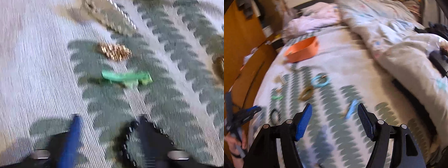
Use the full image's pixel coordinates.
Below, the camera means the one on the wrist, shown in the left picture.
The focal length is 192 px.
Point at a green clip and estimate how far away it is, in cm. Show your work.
Position in the image: (127, 78)
Edge pixels: (102, 78), (152, 79)
Span in pixels = sqrt((152 - 102)^2 + (79 - 78)^2) = 50 px
Physical span ≈ 5.8 cm
Depth = focal length * physical span / span in pixels = 192 * 5.8 / 50 = 22.3 cm
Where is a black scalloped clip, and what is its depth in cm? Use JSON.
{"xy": [125, 149], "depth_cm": 16.9}
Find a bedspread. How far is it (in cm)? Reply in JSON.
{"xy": [6, 55], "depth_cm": 21.0}
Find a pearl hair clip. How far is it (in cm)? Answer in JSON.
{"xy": [110, 13], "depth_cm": 25.7}
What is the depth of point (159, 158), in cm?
7.9
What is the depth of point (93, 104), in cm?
19.5
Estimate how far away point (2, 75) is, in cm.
19.4
